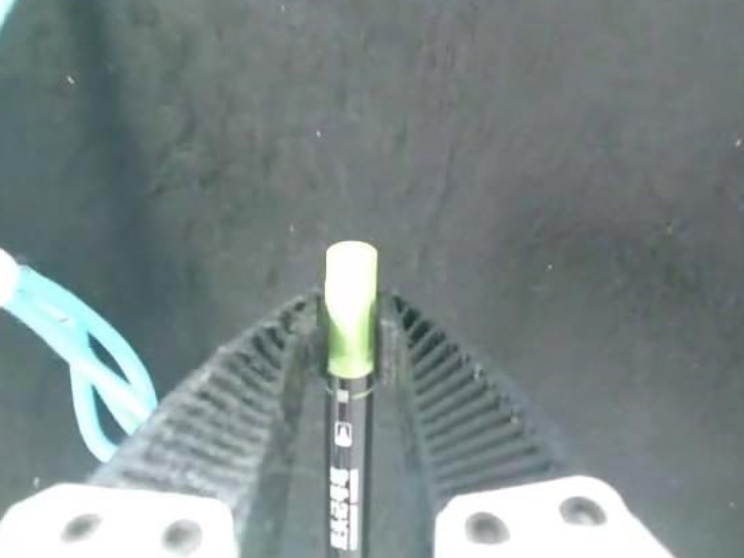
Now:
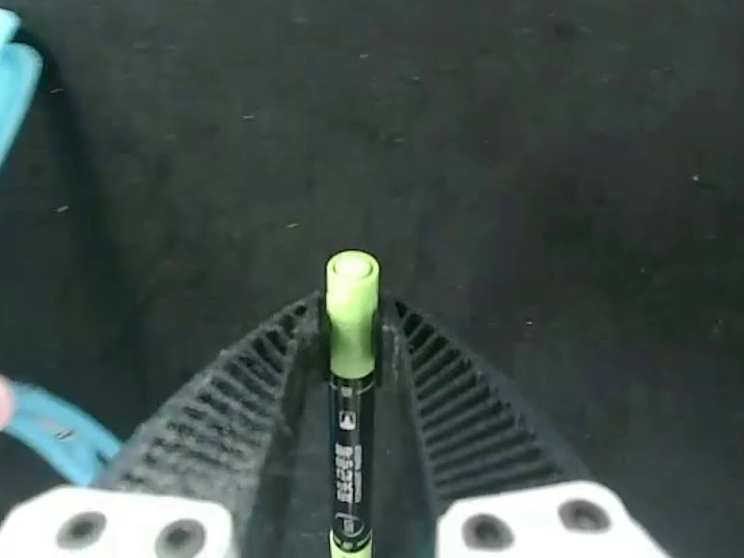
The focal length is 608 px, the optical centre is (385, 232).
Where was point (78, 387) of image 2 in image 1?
[77, 270]
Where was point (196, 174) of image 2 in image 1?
[220, 62]
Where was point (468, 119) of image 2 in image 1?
[517, 43]
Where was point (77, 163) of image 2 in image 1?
[90, 32]
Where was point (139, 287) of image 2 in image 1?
[150, 175]
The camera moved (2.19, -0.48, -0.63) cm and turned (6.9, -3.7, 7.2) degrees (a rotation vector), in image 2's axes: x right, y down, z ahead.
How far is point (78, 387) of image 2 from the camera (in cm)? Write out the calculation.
Same point in image 1: (77, 270)
Lens distortion: small
With the camera's turn undone = (77, 270) rotated by (-6.9, 3.7, -7.2) degrees = (131, 378)
Parallax in x = 131 - 78 = 53 px
Pixels from centre = 131 - 385 = -254 px
Depth = (focal length * move right - pixels from centre * move ahead) / parallax = (608 * 2.19 - (-254) * (-0.63)) / 53 = (1331.52 - 160.02) / 53 = 1171.5 / 53 = 22.1 cm
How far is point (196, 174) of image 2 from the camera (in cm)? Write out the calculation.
Same point in image 1: (220, 62)
Lens distortion: small
With the camera's turn undone = (220, 62) rotated by (-6.9, 3.7, -7.2) degrees = (250, 159)
Parallax in x = 250 - 196 = 54 px
Pixels from centre = 250 - 385 = -135 px
Depth = (focal length * move right - pixels from centre * move ahead) / parallax = (608 * 2.19 - (-135) * (-0.63)) / 54 = (1331.52 - 85.05) / 54 = 1246.47 / 54 = 23.1 cm
